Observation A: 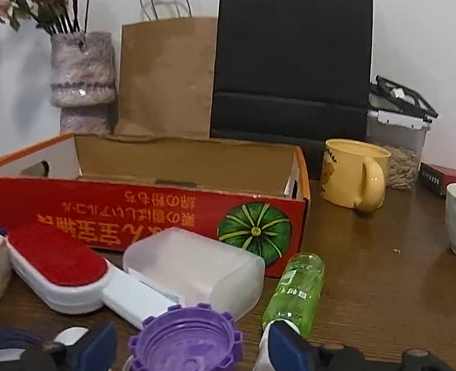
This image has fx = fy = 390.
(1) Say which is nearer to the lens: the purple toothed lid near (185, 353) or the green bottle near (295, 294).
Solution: Between the purple toothed lid near (185, 353) and the green bottle near (295, 294), the one more in the foreground is the purple toothed lid.
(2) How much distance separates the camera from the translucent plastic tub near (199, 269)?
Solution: The camera's distance to the translucent plastic tub near (199, 269) comes out to 249 millimetres.
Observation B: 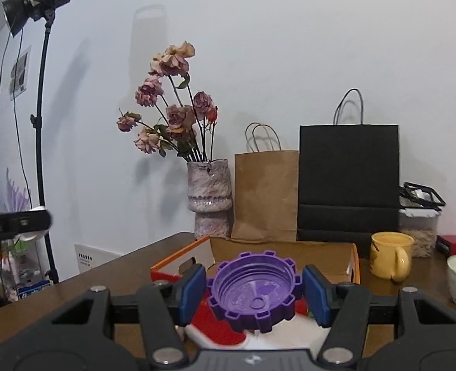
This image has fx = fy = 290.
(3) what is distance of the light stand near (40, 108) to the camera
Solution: The estimated depth of the light stand near (40, 108) from the camera is 880 millimetres.
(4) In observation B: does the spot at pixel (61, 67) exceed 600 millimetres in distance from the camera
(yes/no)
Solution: Yes
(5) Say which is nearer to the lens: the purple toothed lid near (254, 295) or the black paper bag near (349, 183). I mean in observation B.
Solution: For the purple toothed lid near (254, 295) versus the black paper bag near (349, 183), closer to the camera is the purple toothed lid.
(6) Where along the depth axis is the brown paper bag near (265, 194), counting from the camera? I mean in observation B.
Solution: From the lens, the brown paper bag near (265, 194) is about 796 millimetres away.
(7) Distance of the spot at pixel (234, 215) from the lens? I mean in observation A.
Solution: The spot at pixel (234, 215) appears at a camera distance of 305 millimetres.
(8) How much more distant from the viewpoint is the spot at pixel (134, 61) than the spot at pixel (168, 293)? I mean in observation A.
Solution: How much farther the spot at pixel (134, 61) is than the spot at pixel (168, 293) from the camera: 480 millimetres.
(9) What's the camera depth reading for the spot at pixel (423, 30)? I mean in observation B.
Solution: The camera depth at the spot at pixel (423, 30) is 598 millimetres.
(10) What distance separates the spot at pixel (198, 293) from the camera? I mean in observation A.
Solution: From where the picture was taken, the spot at pixel (198, 293) is about 231 millimetres away.
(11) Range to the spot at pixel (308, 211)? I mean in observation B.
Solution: Measured from the camera, the spot at pixel (308, 211) is 704 millimetres away.
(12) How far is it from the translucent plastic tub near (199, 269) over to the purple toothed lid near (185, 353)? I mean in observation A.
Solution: As the crow flies, the translucent plastic tub near (199, 269) to the purple toothed lid near (185, 353) is 84 millimetres.
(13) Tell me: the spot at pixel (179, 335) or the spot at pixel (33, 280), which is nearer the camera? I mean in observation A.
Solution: Comparing the spot at pixel (179, 335) with the spot at pixel (33, 280), the nearer to the camera is the spot at pixel (179, 335).
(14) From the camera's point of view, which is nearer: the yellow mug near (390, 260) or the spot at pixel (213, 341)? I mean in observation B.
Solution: In the depth comparison of the yellow mug near (390, 260) and the spot at pixel (213, 341), the closer one is the spot at pixel (213, 341).
